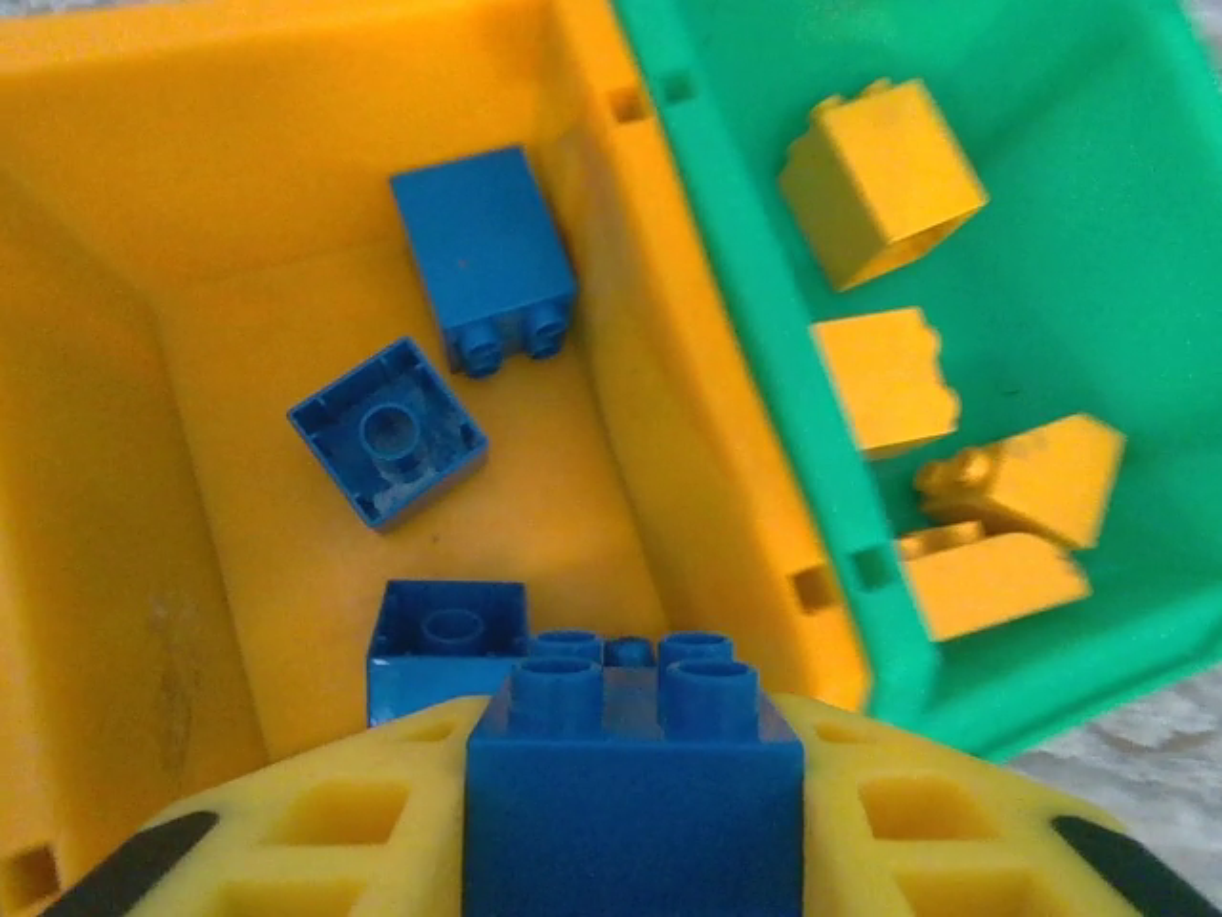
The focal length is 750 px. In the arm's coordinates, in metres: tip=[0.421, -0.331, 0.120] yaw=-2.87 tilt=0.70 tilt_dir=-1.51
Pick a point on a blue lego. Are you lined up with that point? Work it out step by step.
Blue lego: pixel (634, 803)
Where the gripper would land if lowered vertically: (630, 741)
Error right in the image ≈ -0.004 m
Error up in the image ≈ -0.002 m
Image right, in the arm's axes = (cos(yaw), sin(yaw)) = (cos(-2.87), sin(-2.87)) = (-0.963, -0.268)
Image up, in the arm's axes = (-sin(yaw), cos(yaw)) = (0.268, -0.963)
Move = error right × image right + error up × image up = -0.004 × (-0.963, -0.268) + (-0.002) × (0.268, -0.963) = (0.003, 0.003) m
Target = tip + move = (0.421, -0.331) + (0.003, 0.003) = (0.424, -0.328) m
Length of the move = √(0.003² + 0.003²) = 0.004 m
Lined up (within 0.02 m)? 0.004 < 0.02, so yes
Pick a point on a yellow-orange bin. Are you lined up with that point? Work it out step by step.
Yellow-orange bin: pixel (231, 117)
Where the gripper would land if lowered vertically: (630, 741)
Error right in the image ≈ -0.068 m
Error up in the image ≈ 0.104 m
Image right, in the arm's axes = (cos(yaw), sin(yaw)) = (cos(-2.87), sin(-2.87)) = (-0.963, -0.268)
Image up, in the arm's axes = (-sin(yaw), cos(yaw)) = (0.268, -0.963)
Move = error right × image right + error up × image up = -0.068 × (-0.963, -0.268) + 0.104 × (0.268, -0.963) = (0.093, -0.082) m
Target = tip + move = (0.421, -0.331) + (0.093, -0.082) = (0.514, -0.413) m
Length of the move = √(0.093² + (-0.082)²) = 0.124 m
Lined up (within 0.02 m)? 0.124 ≥ 0.02, so no
